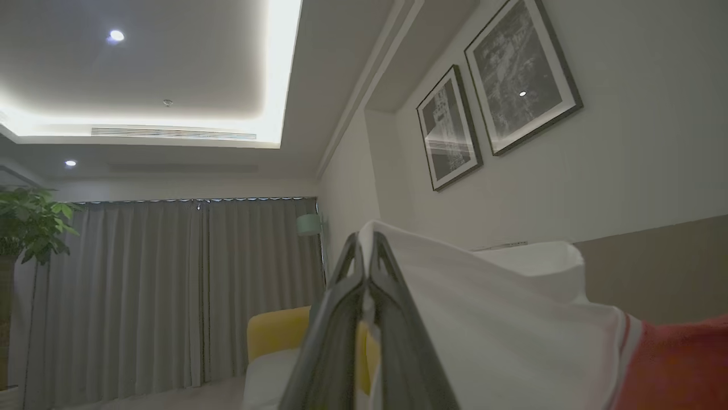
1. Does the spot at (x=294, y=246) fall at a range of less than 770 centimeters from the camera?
yep
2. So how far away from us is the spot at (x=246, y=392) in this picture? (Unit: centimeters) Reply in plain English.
The spot at (x=246, y=392) sits 158.8 centimeters from the camera.
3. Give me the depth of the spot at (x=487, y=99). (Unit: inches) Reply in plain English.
The camera sees the spot at (x=487, y=99) at a depth of 52.8 inches.
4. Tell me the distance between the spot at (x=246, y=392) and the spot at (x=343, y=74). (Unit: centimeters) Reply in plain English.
A straight line from the spot at (x=246, y=392) to the spot at (x=343, y=74) would be 223.3 centimeters long.
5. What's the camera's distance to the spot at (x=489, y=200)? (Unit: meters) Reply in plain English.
The camera sees the spot at (x=489, y=200) at a depth of 1.402 meters.
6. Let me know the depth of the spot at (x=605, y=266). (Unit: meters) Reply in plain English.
The spot at (x=605, y=266) appears at a camera distance of 0.708 meters.
